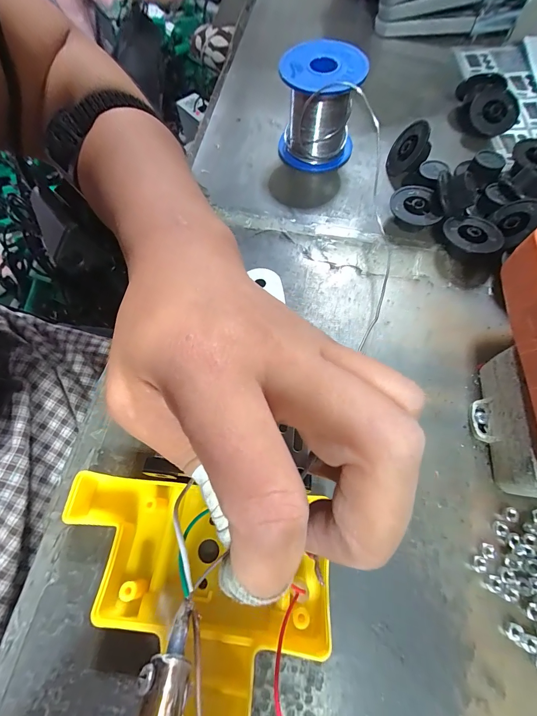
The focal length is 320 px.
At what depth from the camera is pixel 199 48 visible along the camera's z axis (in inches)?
42.35

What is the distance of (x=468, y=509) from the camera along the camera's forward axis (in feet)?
0.551

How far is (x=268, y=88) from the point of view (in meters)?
0.321

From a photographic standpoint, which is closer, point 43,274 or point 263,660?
point 263,660

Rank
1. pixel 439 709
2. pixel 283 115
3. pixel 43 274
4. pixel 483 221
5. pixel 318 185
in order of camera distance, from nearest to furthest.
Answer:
pixel 439 709 → pixel 483 221 → pixel 318 185 → pixel 283 115 → pixel 43 274

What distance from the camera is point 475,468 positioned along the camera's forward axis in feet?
0.575

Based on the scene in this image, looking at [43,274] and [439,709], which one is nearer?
[439,709]

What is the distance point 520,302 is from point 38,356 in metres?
0.347

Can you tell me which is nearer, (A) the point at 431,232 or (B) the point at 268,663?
(B) the point at 268,663

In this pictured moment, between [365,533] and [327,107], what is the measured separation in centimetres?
27.4

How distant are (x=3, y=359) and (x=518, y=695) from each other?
1.313ft

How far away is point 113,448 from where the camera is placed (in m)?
0.183

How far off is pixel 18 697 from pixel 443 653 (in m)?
0.192

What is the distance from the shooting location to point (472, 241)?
0.214 metres

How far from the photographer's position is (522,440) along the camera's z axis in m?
0.154

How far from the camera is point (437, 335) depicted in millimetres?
208

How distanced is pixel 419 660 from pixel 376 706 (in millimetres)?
27

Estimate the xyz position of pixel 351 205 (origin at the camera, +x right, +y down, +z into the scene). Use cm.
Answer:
(6.6, -12.1, 25.1)

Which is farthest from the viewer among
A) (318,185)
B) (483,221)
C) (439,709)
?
(318,185)

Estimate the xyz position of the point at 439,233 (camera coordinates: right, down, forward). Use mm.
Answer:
(124, -90, 229)

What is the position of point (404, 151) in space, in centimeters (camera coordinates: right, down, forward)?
(10.6, -16.1, 24.7)

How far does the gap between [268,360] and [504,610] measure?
0.576 ft

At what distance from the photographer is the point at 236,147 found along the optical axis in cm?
28.9
